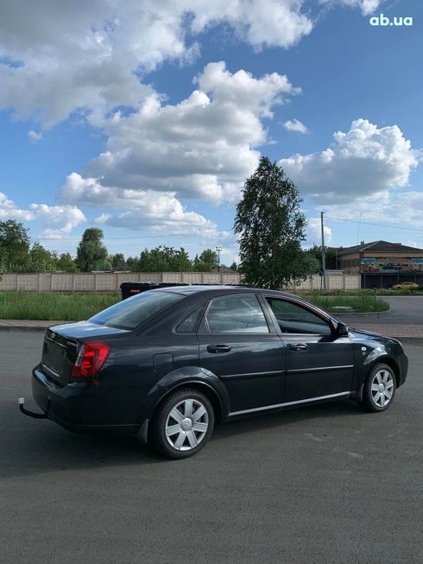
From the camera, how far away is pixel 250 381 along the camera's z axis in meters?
4.51

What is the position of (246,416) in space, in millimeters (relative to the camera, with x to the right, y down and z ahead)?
(337, 1296, 4590)

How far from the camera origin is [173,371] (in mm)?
4117

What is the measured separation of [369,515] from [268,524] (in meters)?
0.72

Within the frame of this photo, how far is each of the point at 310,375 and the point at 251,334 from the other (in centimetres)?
81

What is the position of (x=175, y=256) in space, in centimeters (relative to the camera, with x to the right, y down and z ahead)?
(-486, -339, 6462)

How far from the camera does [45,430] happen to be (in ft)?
16.1

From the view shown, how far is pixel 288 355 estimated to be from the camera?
479 centimetres

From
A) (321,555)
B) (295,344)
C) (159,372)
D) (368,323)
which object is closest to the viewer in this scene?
(321,555)

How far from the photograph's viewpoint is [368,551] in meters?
2.86

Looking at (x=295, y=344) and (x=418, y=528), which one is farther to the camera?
(x=295, y=344)

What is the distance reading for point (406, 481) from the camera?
12.5ft

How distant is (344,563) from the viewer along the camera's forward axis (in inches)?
108

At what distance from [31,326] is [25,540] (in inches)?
476

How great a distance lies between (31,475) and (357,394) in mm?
3521

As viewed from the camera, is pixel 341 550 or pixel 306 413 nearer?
pixel 341 550

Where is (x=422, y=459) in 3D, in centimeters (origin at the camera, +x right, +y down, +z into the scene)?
(187, 158, 423)

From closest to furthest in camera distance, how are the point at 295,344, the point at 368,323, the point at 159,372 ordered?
the point at 159,372 → the point at 295,344 → the point at 368,323

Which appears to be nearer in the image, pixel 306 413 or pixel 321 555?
pixel 321 555

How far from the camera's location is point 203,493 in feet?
11.8

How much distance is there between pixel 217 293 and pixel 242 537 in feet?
7.57

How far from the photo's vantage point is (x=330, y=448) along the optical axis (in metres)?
4.51

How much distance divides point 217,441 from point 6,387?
11.6 ft
